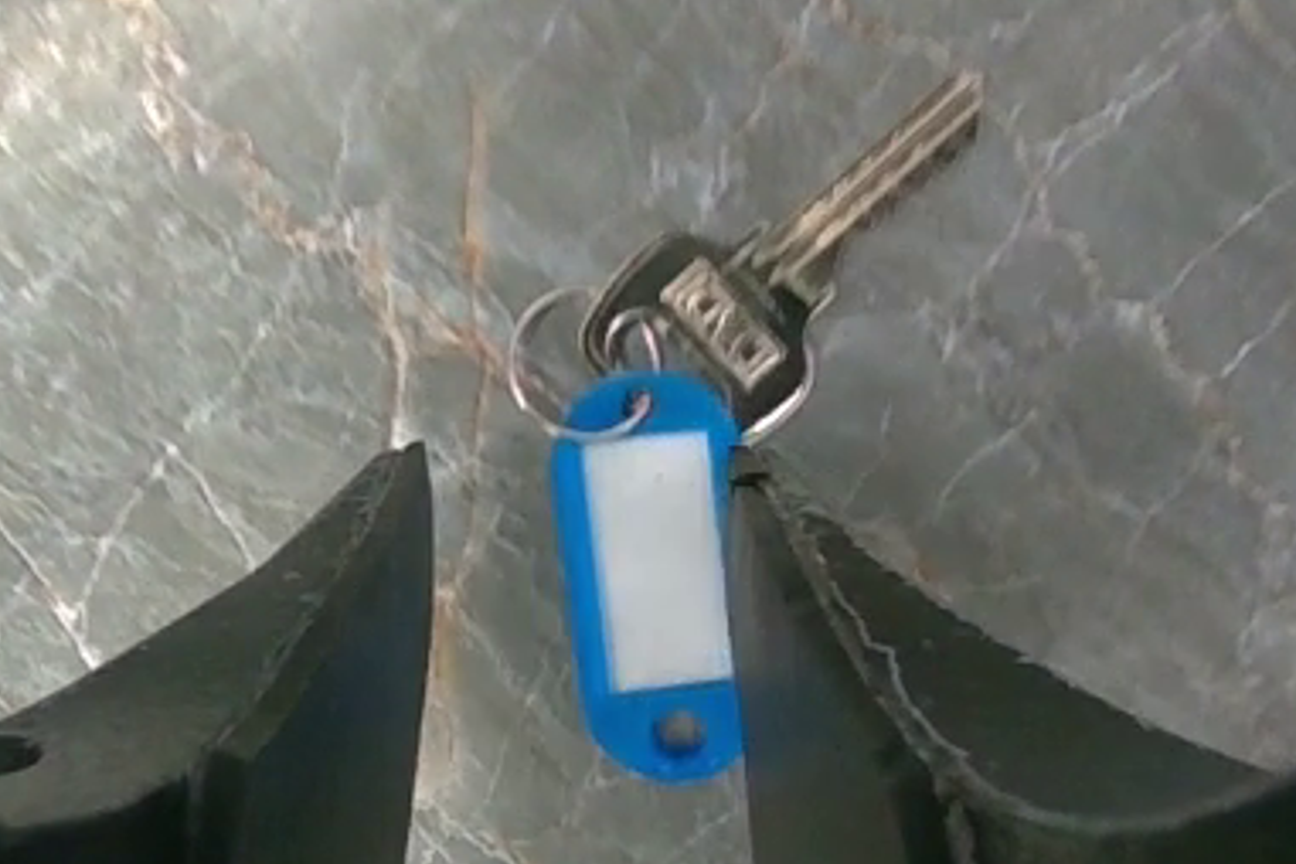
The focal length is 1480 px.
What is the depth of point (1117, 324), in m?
0.167
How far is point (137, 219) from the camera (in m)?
0.169
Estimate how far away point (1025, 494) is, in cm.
17.0
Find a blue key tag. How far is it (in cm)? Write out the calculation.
Position in the image: (634, 464)
Edge pixels: (646, 372), (646, 777)
Span in the image = 777 − 372 = 405 px
Actual span ≈ 4.7 cm
Depth = focal length × actual span / span in the image = 1480 × 4.7 / 405 = 17.2 cm
